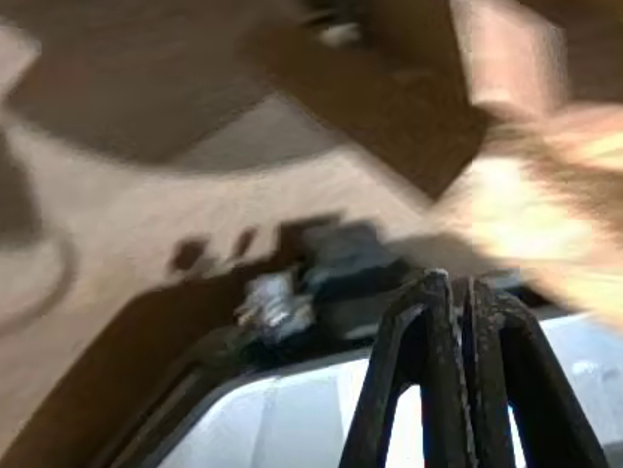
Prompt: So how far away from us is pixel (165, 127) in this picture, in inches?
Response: 28.1

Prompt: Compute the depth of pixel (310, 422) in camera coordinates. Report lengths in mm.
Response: 513

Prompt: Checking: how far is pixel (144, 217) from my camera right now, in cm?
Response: 72.5

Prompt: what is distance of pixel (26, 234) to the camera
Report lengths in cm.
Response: 70.8

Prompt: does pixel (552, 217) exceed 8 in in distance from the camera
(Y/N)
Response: N.

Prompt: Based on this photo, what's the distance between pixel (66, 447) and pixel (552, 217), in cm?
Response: 67.4

